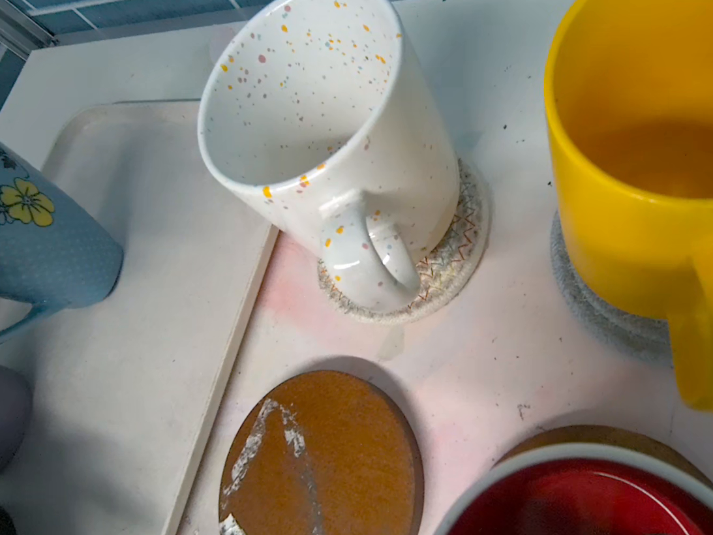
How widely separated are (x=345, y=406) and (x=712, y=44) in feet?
0.651

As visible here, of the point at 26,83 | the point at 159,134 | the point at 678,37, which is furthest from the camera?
the point at 26,83

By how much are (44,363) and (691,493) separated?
408 mm

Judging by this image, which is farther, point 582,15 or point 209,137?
point 209,137

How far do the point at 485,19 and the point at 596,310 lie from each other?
19.3 centimetres

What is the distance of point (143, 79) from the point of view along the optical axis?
0.446 metres

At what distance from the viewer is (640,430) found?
16.1 centimetres

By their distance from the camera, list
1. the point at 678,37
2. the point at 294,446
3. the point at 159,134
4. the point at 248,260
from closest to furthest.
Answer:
the point at 678,37 < the point at 294,446 < the point at 248,260 < the point at 159,134

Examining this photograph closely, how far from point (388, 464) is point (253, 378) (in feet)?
0.340

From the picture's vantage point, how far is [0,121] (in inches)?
21.39

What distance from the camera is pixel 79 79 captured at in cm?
49.9

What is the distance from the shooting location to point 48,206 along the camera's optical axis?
312 mm

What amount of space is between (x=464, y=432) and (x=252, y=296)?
153 millimetres

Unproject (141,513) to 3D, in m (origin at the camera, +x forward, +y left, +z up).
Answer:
(0.271, 0.122, -0.135)

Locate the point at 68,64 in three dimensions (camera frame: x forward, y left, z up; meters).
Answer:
(0.523, 0.282, 0.187)

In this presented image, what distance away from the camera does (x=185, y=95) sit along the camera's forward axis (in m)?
0.407

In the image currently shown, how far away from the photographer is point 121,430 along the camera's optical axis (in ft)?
0.990

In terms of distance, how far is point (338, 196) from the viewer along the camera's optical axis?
0.533 feet

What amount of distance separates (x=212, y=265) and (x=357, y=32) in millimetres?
178

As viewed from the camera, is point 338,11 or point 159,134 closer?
point 338,11

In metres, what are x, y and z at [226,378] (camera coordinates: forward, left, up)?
(0.273, 0.074, -0.063)

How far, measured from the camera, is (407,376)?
221mm

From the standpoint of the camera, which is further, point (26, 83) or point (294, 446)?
point (26, 83)
